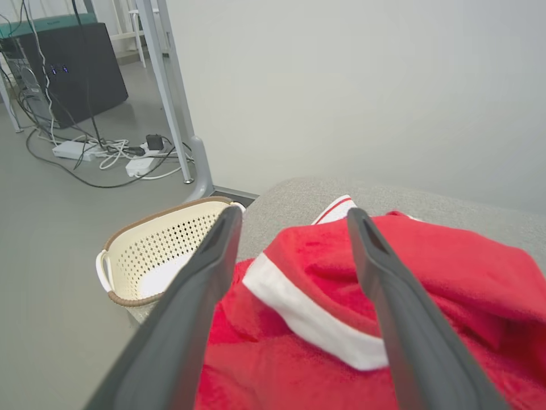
Q: I'd like the distance from the camera to the grey floor @ <8, 256>. Answer in millimeters. Tell me briefly.
A: Approximately 975mm.
Q: what is distance between the spot at pixel <226, 71> and the plain pale wall @ <394, 85>
Answer in millimeters. Tell me briefly.
A: Close to 412mm.
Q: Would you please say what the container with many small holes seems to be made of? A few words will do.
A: Plastic, by the look of it
Q: How far off is the plain pale wall @ <394, 85> from whoever took this picture (millimeters)? Tell me briefly.
A: Somewhere near 542mm.
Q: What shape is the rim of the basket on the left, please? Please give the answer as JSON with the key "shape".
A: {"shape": "rounded oval"}
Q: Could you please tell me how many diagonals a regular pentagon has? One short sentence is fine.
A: A regular pentagon has five diagonals.
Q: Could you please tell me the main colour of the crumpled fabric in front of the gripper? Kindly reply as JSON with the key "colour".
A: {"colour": "red"}
Q: how far the spot at pixel <20, 158> from the grey floor @ <8, 256>
Answer in millimeters. Tell me briefly.
A: Around 783mm, point to point.
